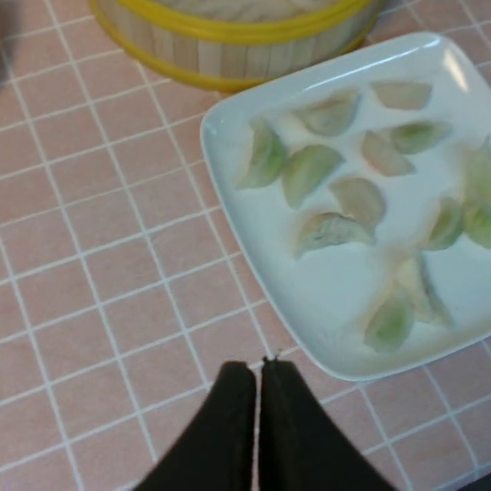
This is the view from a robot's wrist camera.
Drag the dumpling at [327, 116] horizontally toward the nearest side edge of the frame. Which of its sides is at the back, left or right? left
If only a small patch of counter is free, is the plate at [324, 288] the better one to put there rather than the dumpling? no
